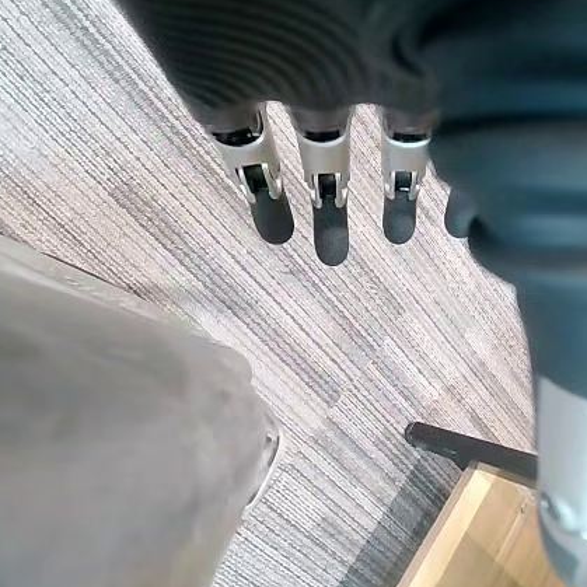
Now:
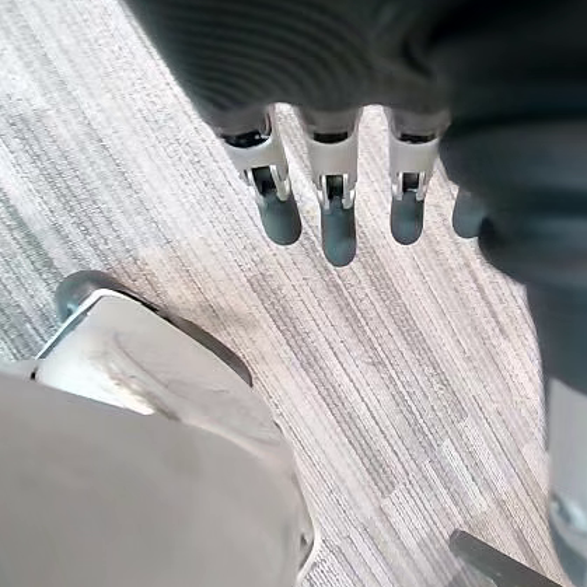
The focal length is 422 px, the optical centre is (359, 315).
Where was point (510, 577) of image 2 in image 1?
[466, 453]
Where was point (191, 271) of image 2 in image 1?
[29, 191]
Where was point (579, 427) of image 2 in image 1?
on the gripper
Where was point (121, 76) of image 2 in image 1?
out of view
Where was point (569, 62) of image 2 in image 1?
on the gripper
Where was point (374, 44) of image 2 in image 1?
on the gripper
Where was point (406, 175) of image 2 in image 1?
on the gripper
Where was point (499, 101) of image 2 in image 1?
on the gripper
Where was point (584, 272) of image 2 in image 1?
on the gripper
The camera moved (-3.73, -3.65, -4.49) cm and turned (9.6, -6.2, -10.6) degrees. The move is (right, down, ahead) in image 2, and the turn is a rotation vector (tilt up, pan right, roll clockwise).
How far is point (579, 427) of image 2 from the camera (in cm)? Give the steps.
In image 1: it moves with the camera, so can't triangulate
Depth by eye ≈ 6.0 cm
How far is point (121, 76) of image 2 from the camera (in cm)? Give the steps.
In image 1: out of view, so can't triangulate
Depth by eye ≈ 40.5 cm
